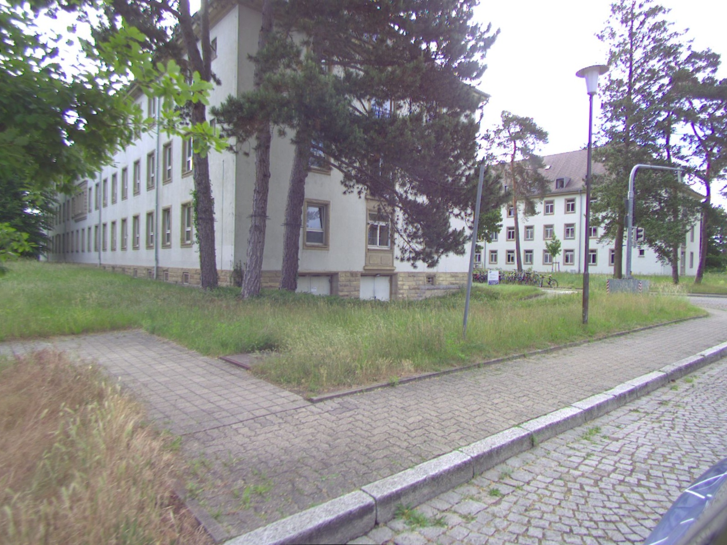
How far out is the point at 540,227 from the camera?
67830 millimetres

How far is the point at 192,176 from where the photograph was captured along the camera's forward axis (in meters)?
14.1

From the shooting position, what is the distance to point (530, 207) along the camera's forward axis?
59337 mm

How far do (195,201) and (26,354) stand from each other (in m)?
9.04

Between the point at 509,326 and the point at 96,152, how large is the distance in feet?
23.9

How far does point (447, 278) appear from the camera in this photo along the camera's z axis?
90.5ft

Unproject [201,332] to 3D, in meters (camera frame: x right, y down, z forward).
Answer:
(-2.85, 1.02, 7.80)

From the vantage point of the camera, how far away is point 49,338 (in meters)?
7.65

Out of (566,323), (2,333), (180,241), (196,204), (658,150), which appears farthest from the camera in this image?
(658,150)

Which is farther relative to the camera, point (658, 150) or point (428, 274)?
point (658, 150)

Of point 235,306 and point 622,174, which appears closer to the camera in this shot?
point 235,306

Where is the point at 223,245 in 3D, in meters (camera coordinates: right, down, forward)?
(-5.93, -1.09, 18.75)

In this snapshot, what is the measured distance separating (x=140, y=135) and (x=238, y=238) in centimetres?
1522

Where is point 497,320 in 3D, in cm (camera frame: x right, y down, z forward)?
(270, 93, 931)

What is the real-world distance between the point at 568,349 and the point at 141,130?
7.35 meters

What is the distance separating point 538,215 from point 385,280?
166 feet

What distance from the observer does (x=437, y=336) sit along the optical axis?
22.3 feet

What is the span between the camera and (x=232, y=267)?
59.4 ft

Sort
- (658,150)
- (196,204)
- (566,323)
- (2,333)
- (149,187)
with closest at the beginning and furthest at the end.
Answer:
(2,333), (566,323), (196,204), (149,187), (658,150)

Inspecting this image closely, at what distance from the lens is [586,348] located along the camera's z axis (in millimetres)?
8091

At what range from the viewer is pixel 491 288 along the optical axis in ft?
90.5

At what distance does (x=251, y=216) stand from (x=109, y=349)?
6950mm
